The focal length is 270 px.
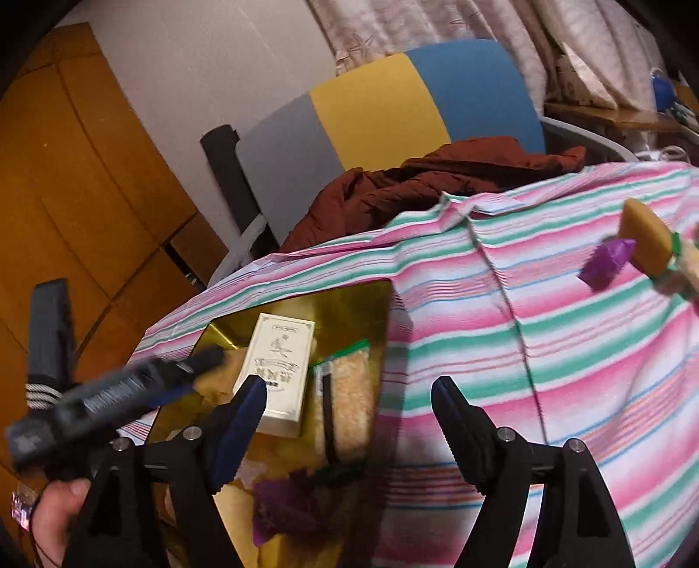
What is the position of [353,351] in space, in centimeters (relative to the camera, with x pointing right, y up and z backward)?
(0.5, -3.9, -22.8)

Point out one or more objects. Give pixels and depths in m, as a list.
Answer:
- crackers (350, 393): 0.198 m
- box (280, 372): 0.199 m
- crumpled brown garment (437, 179): 0.448 m

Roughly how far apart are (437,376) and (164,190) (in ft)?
4.81

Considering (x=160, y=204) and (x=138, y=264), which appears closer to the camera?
(x=138, y=264)

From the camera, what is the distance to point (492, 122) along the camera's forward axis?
0.63 meters

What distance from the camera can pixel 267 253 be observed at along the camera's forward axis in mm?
1077

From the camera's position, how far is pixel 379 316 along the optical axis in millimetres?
263

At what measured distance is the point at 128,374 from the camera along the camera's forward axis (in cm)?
9.5

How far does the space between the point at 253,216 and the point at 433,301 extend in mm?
1043

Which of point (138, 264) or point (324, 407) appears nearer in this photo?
point (324, 407)

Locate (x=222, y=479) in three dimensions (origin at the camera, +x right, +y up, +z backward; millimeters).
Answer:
(-37, -51, -61)

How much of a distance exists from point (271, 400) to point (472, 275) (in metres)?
0.22

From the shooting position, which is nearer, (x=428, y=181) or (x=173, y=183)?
(x=428, y=181)

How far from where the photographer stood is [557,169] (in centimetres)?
32.3

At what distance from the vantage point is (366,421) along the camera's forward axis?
175mm

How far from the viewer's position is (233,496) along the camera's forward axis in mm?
156

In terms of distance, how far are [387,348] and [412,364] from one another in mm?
57

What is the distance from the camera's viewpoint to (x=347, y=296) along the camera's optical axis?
255 mm
